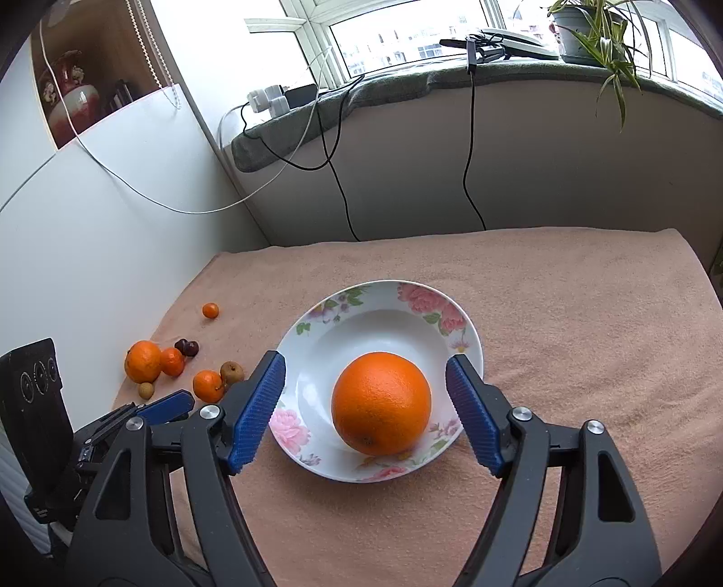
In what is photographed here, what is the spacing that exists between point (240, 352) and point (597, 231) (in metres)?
0.466

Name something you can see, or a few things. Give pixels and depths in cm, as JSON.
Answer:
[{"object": "bright orange orange", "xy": [381, 403], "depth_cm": 14.4}, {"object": "white plate", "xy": [470, 343], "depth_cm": 19.2}, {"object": "table", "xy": [565, 316], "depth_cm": 20.2}]

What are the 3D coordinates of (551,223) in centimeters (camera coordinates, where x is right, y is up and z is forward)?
(32.1, 10.6, 38.9)

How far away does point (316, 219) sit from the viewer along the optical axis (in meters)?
0.563

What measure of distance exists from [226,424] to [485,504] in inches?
6.58

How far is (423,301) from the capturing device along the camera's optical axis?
0.788ft

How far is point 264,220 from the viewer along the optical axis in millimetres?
627

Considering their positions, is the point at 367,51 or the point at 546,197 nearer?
the point at 546,197

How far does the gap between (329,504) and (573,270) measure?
309 millimetres

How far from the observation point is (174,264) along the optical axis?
1.477 ft

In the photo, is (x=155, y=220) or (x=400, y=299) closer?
(x=400, y=299)

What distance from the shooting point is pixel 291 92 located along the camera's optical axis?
435mm

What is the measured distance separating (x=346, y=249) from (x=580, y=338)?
0.306 meters

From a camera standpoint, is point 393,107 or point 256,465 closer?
point 256,465

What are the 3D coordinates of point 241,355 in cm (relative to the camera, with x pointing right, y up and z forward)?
(-14.7, -8.4, 30.7)

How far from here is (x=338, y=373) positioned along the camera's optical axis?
0.242 meters

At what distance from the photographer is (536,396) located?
0.168 metres

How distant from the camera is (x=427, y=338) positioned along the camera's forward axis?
0.228m
